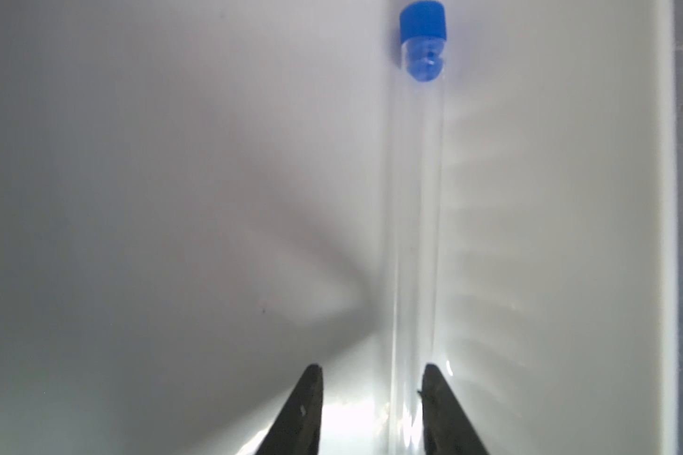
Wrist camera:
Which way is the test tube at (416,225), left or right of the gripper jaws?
right

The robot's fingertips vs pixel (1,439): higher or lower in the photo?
higher

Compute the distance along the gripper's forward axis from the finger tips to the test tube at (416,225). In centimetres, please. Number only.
3.8

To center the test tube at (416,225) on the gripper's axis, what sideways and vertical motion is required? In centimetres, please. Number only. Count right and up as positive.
[1.8, 3.0]

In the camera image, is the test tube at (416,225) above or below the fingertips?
above

